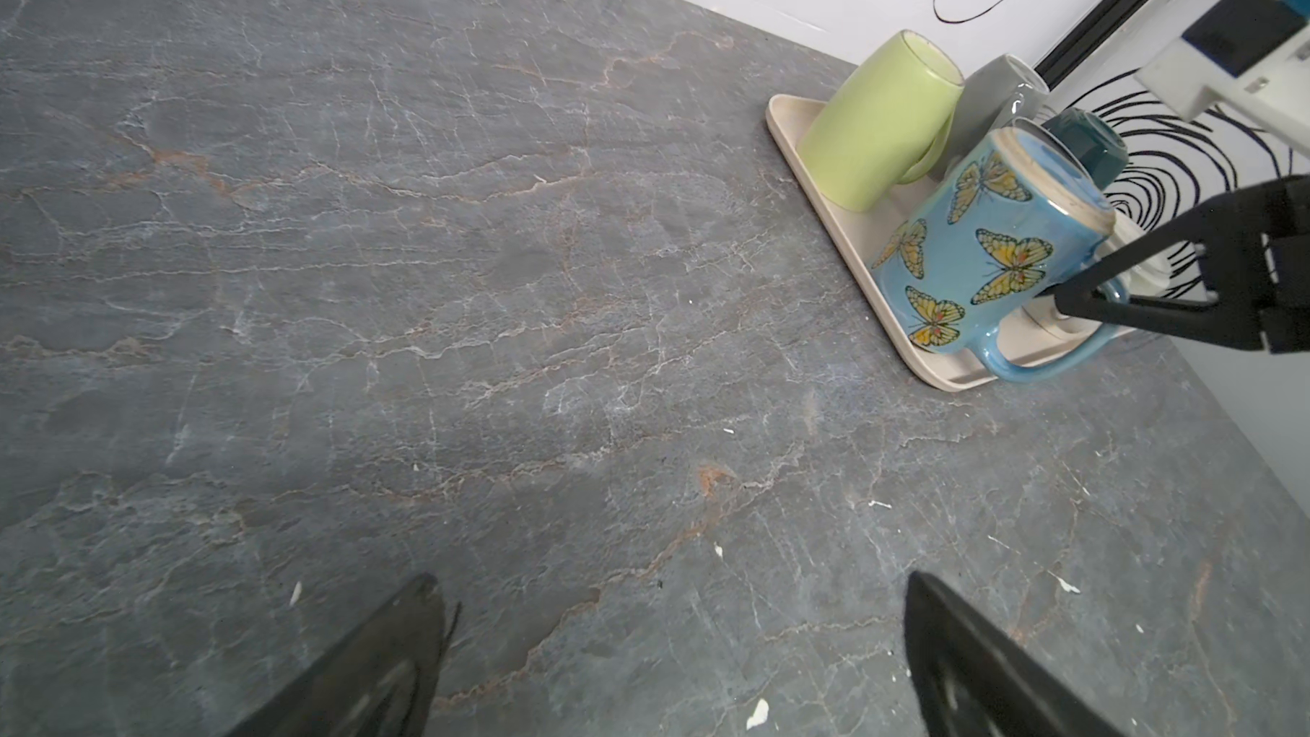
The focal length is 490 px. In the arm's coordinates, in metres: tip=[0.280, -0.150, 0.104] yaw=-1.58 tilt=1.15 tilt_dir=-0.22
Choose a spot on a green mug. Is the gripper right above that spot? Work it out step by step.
Green mug: at (873, 118)
Spot straight below the gripper: (555, 636)
Gap right in the picture ≈ 0.166 m
Gap up in the picture ≈ 0.296 m
Picture right, in the arm's axes = (cos(yaw), sin(yaw)) = (cos(-1.58), sin(-1.58)) = (-0.009, -1.000)
Picture up, in the arm's axes = (-sin(yaw), cos(yaw)) = (1.000, -0.009)
Move = gap right * picture right + gap up * picture up = 0.166 * (-0.009, -1.000) + 0.296 * (1.000, -0.009) = (0.295, -0.169) m
Target = tip + move = (0.280, -0.150) + (0.295, -0.169) = (0.575, -0.319) m
Length of the move = sqrt(0.295^2 + (-0.169)^2) = 0.340 m
Lined up (within 0.02 m)? 0.340 >= 0.02, so no
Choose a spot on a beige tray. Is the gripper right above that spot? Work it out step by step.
Beige tray: at (784, 118)
Spot straight below the gripper: (555, 636)
Gap right in the picture ≈ 0.141 m
Gap up in the picture ≈ 0.360 m
Picture right, in the arm's axes = (cos(yaw), sin(yaw)) = (cos(-1.58), sin(-1.58)) = (-0.009, -1.000)
Picture up, in the arm's axes = (-sin(yaw), cos(yaw)) = (1.000, -0.009)
Move = gap right * picture right + gap up * picture up = 0.141 * (-0.009, -1.000) + 0.360 * (1.000, -0.009) = (0.359, -0.144) m
Target = tip + move = (0.280, -0.150) + (0.359, -0.144) = (0.639, -0.294) m
Length of the move = sqrt(0.359^2 + (-0.144)^2) = 0.387 m
Lined up (within 0.02 m)? 0.387 >= 0.02, so no
